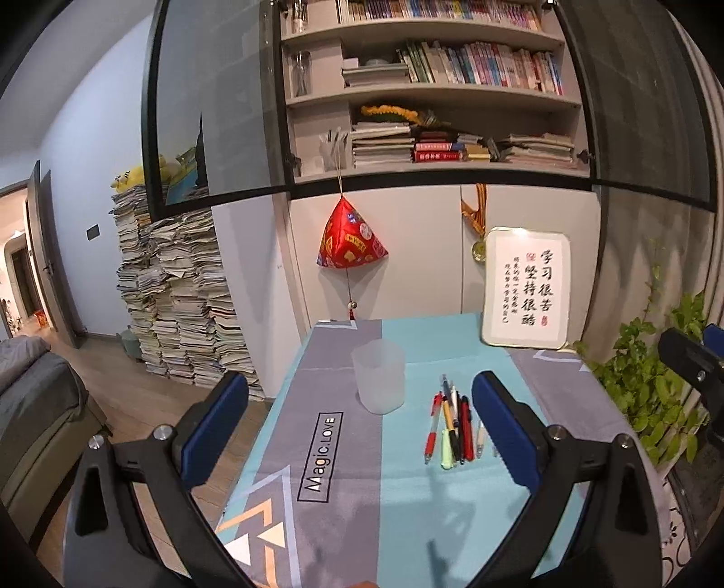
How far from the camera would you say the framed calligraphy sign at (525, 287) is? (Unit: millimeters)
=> 500 millimeters.
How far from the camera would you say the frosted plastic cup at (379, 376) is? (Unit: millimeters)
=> 373 millimeters.
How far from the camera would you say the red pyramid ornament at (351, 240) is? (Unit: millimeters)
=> 702 millimeters.
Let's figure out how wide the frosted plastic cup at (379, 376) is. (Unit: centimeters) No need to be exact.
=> 7 centimeters.
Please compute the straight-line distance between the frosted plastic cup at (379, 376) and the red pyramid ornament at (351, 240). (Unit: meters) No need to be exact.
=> 0.42 meters.
